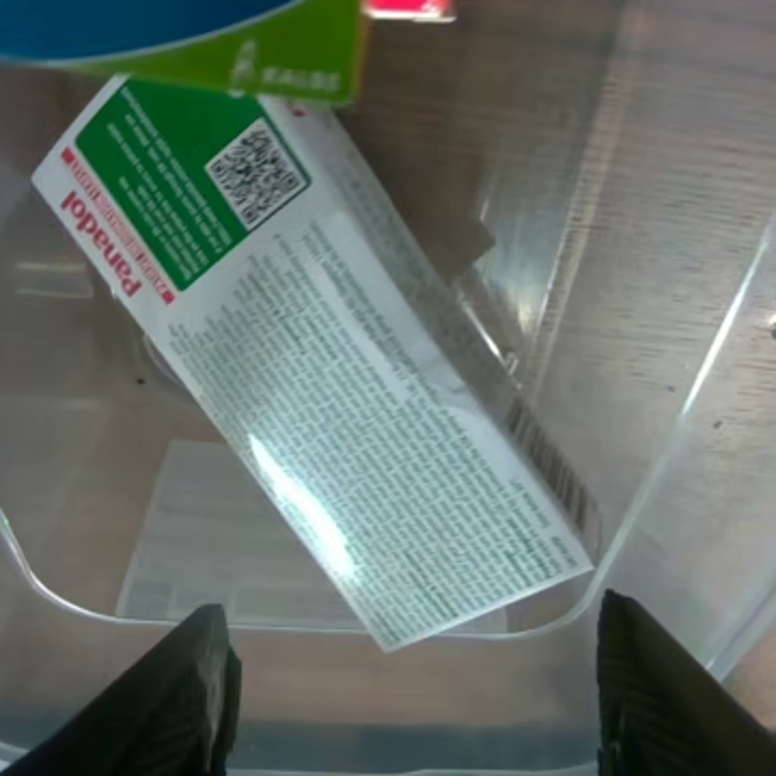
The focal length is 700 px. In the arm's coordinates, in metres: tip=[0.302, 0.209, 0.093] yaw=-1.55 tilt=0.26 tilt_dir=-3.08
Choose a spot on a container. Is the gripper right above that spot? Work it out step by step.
Container: at (753, 184)
Where the gripper would land: (384, 382)
Offset right in the image ≈ 0.084 m
Offset up in the image ≈ 0.022 m
Image right, in the arm's axes = (cos(yaw), sin(yaw)) = (cos(-1.55), sin(-1.55)) = (0.021, -1.000)
Image up, in the arm's axes = (-sin(yaw), cos(yaw)) = (1.000, 0.021)
Move = offset right × image right + offset up × image up = 0.084 × (0.021, -1.000) + 0.022 × (1.000, 0.021) = (0.024, -0.084) m
Goal = tip + move = (0.302, 0.209) + (0.024, -0.084) = (0.326, 0.125) m
Distance to move = √(0.024² + (-0.084)²) = 0.087 m
Lined up (within 0.02 m)? 0.087 ≥ 0.02, so no
